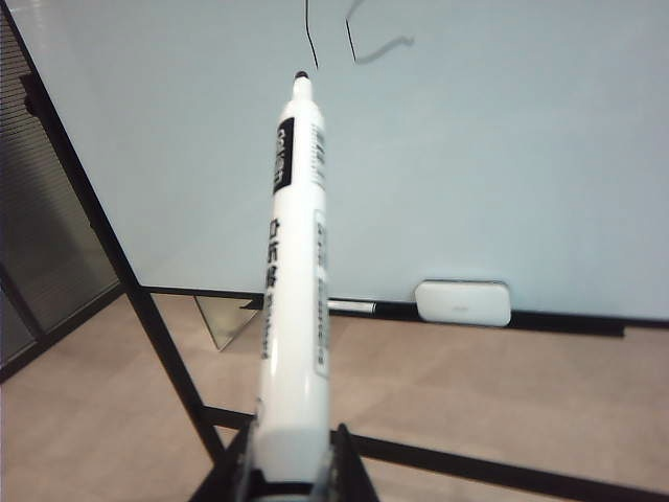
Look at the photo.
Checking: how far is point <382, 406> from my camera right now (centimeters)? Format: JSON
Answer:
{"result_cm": 150.3}
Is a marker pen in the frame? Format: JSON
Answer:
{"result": true}
